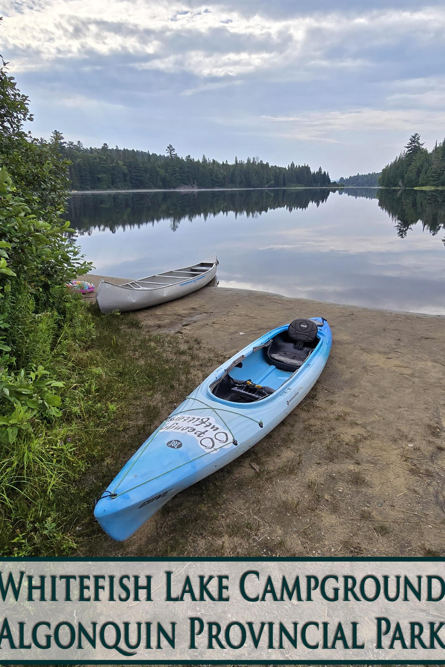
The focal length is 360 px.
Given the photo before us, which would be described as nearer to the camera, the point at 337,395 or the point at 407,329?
the point at 337,395

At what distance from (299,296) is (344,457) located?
11031 mm

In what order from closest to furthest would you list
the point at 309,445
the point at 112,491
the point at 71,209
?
the point at 112,491, the point at 309,445, the point at 71,209

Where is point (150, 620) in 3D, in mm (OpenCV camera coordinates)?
(-612, 2458, 3059)

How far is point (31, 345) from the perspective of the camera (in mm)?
5222

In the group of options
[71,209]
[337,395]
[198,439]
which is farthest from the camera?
[71,209]

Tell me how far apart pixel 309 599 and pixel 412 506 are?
176 centimetres

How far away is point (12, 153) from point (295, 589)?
29.3ft

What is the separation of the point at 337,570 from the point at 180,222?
40.5m

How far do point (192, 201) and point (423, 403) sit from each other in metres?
69.4

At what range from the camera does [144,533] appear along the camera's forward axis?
151 inches

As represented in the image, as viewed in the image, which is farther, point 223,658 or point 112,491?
point 112,491

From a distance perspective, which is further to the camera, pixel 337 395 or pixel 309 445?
pixel 337 395

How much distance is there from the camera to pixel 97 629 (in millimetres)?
2985

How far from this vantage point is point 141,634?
2.97 meters

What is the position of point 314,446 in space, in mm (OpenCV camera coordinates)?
(1336, 1630, 5208)

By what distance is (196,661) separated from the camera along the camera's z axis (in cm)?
281

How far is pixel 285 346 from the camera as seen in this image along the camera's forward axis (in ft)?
26.0

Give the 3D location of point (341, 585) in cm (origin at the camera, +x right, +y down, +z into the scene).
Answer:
(110, 233, 331)

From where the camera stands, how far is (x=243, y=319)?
35.7ft

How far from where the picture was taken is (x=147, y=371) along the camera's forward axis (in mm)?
6861

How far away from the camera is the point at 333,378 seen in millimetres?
7130

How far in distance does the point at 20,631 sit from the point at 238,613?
5.93 ft
